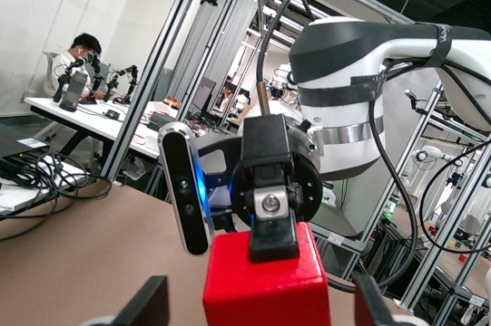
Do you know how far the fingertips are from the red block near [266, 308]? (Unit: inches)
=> 0.4 in
